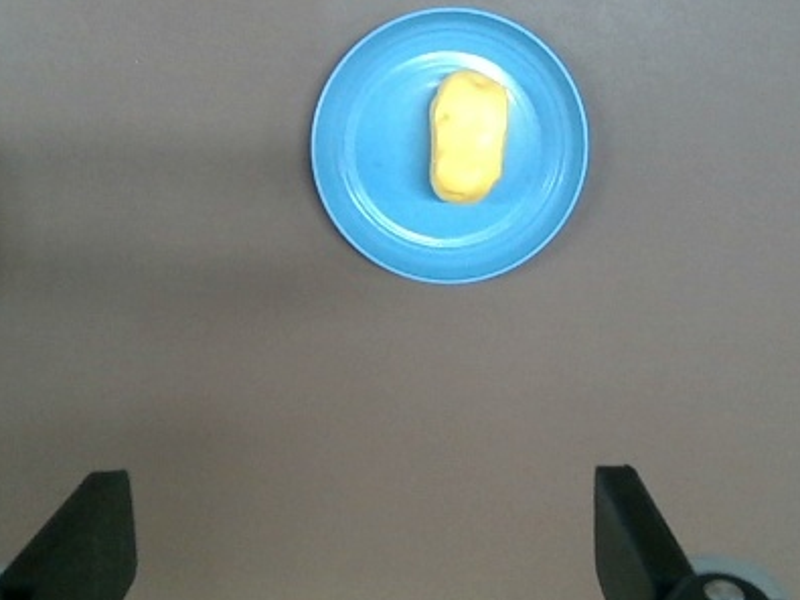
| the potato L/R of the fingertips | Right. |
| the plate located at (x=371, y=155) forward separation from the jaw tips along the gripper's pointing direction | 422 mm. |
| Up or down in image to aim the fingers at the potato | Up. |
